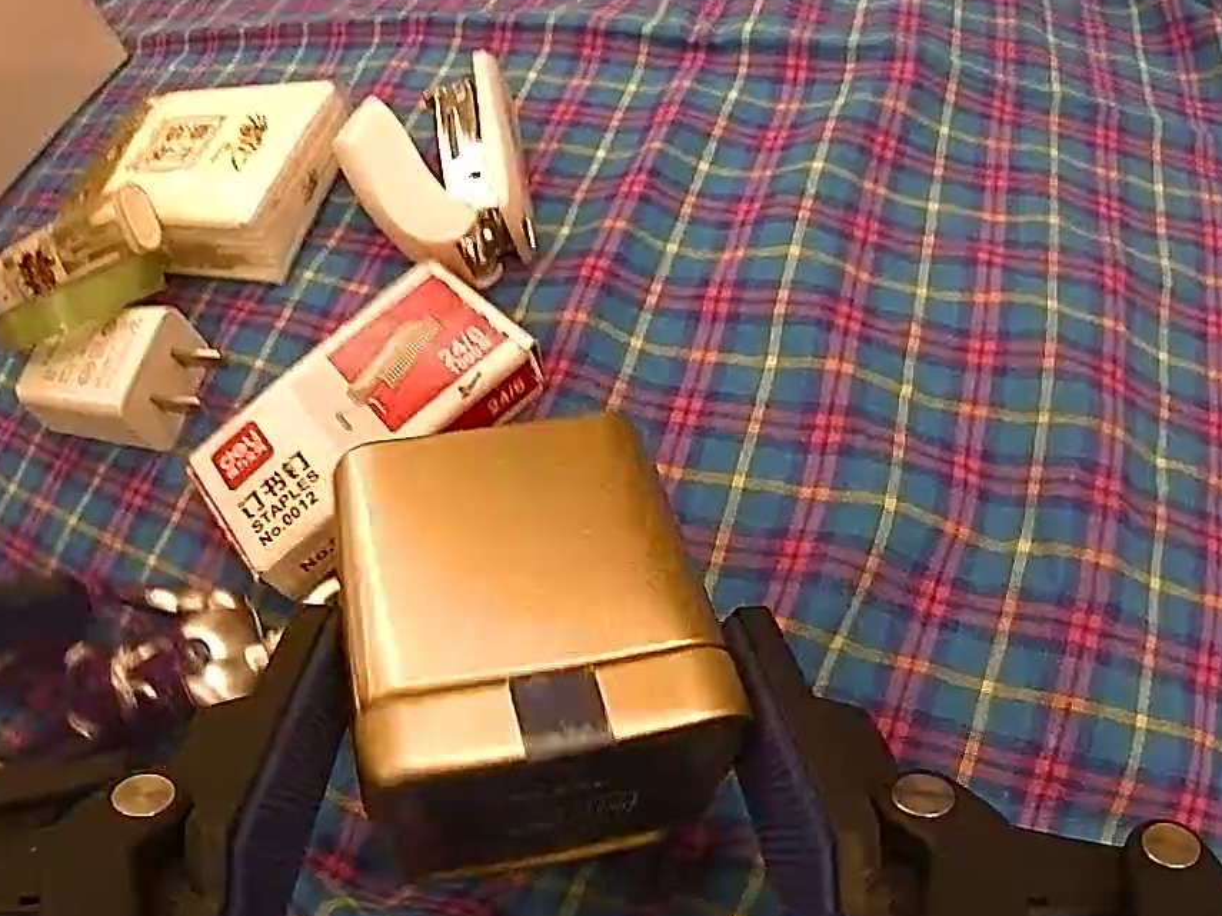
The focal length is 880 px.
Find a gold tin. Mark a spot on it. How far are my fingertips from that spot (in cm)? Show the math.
Where the fingertips would meet: pixel (534, 643), depth: about 12.9 cm
Gold tin: pixel (519, 559), depth: about 10.7 cm
Ahead = object depth - fingertip depth = 10.7 - 12.9 = -2.2 cm
Right of the fingertips: about -0.2 cm
Down from the fingertips: about -1.7 cm
Total distance = sqrt(ahead^2 + right^2 + down^2) = sqrt((-2.2)^2 + (-0.2)^2 + (-1.7)^2) = 2.8 cm
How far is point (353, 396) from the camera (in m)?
0.17
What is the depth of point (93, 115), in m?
0.29
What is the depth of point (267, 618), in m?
0.17
